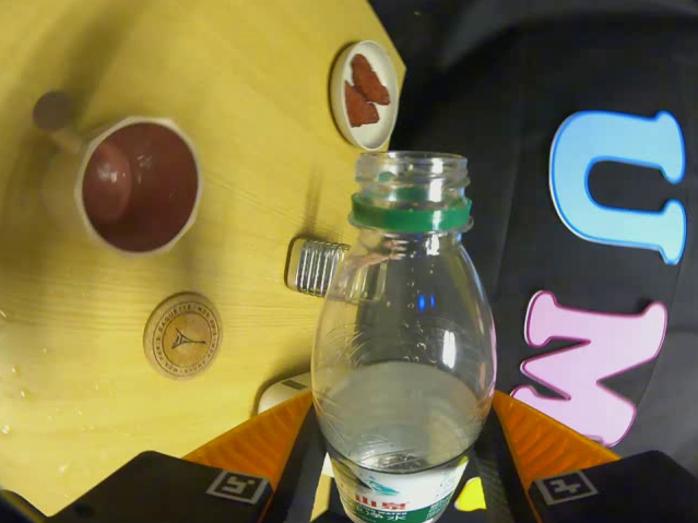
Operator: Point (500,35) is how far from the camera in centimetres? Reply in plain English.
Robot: Depth: 63.3 cm.
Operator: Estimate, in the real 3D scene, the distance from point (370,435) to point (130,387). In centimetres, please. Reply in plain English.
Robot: The distance is about 27.4 cm.
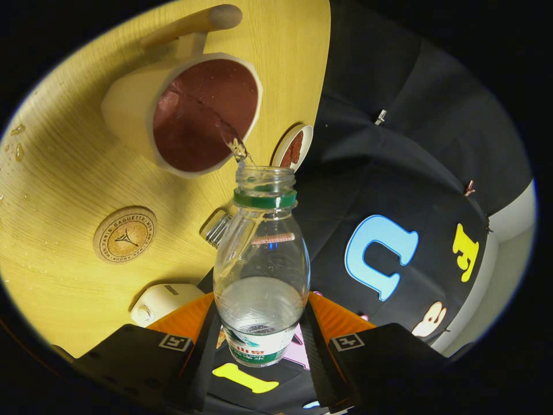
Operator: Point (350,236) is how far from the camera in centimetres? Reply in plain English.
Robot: Depth: 63.5 cm.
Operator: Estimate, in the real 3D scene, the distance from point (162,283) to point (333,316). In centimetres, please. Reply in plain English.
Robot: The distance is about 35.8 cm.
